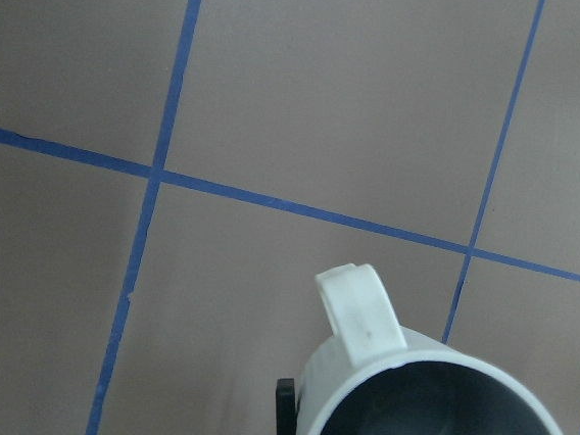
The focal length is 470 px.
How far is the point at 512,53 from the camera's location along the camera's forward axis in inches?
22.24

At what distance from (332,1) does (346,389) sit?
1.257 feet

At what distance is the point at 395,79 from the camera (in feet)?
1.599

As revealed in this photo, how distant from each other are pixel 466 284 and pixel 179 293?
36.5 cm

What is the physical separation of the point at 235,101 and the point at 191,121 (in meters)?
0.043

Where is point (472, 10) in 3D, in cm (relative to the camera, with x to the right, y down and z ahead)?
(19.8, -22.5, 52.3)

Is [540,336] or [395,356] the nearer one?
[395,356]

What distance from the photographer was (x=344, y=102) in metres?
0.462

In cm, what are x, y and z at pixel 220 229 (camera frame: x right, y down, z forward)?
(-6.2, 1.0, 42.0)

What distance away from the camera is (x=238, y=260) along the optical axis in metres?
0.434

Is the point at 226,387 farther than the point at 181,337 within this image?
Yes

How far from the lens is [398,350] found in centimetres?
15.2

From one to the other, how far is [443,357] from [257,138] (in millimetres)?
298

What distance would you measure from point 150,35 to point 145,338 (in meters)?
0.247

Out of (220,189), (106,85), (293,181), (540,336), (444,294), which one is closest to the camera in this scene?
(106,85)

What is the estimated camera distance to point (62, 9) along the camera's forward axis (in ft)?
1.096

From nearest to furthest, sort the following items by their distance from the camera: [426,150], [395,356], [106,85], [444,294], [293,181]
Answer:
[395,356] < [106,85] < [293,181] < [426,150] < [444,294]

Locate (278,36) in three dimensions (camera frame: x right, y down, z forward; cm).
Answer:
(-1.0, -15.8, 41.7)

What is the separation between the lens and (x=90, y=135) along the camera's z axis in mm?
356

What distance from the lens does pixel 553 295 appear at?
0.693 meters

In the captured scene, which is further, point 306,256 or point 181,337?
point 306,256

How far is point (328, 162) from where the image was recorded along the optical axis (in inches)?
18.29
